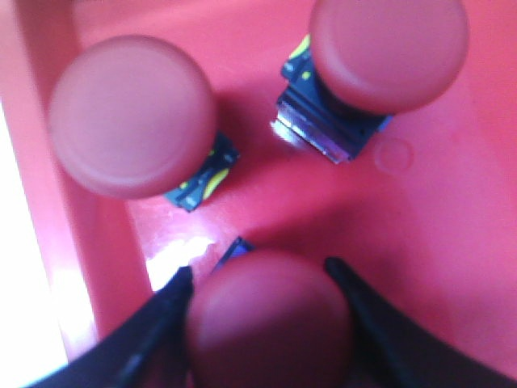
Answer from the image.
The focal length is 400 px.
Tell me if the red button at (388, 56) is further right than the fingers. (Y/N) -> Y
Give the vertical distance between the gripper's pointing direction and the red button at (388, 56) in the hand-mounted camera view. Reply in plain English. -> Just 6.6 centimetres up.
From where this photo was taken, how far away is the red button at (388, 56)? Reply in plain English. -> Estimated at 9.2 centimetres.
